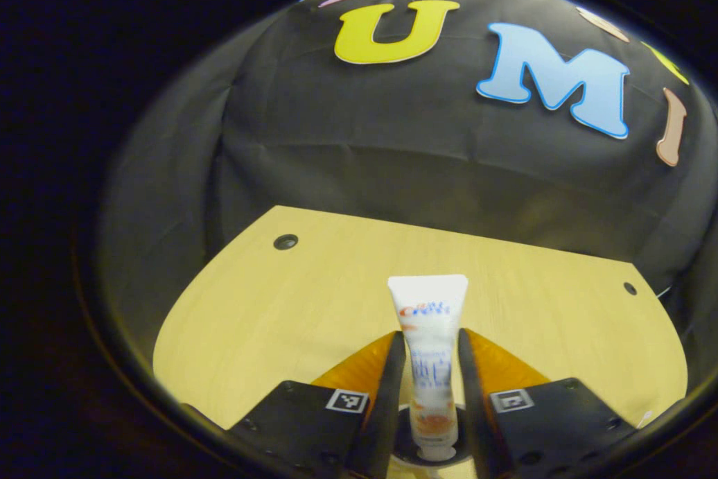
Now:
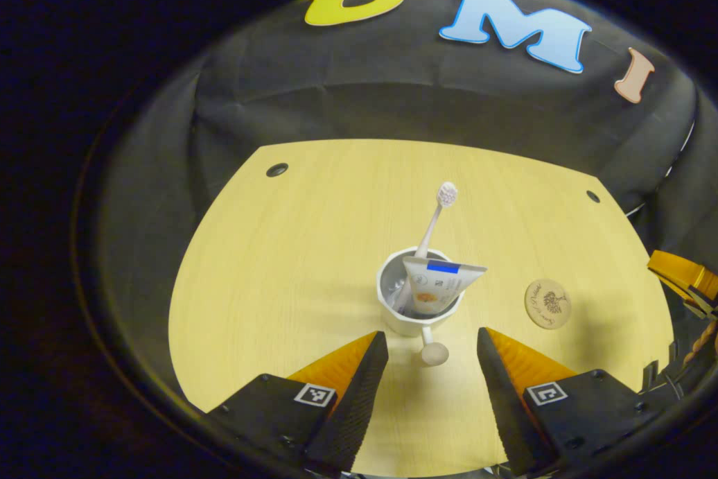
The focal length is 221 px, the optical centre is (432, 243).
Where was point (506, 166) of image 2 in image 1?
[544, 266]
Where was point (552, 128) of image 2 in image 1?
[598, 215]
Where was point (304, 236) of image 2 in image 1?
[277, 336]
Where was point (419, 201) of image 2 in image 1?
hidden
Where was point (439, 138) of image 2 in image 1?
[468, 226]
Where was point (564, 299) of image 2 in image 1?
hidden
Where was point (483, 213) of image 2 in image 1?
[505, 341]
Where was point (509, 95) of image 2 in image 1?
[552, 174]
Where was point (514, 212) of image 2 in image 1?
[546, 336]
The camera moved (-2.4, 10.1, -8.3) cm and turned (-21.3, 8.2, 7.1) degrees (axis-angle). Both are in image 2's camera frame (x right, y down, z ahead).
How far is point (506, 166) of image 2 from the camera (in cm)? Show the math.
Same point in image 1: (544, 266)
Lens distortion: too large to triangulate
Depth by eye ≈ 56.9 cm
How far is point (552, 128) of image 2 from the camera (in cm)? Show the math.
Same point in image 1: (598, 215)
Lens distortion: too large to triangulate
Depth by eye ≈ 54.6 cm
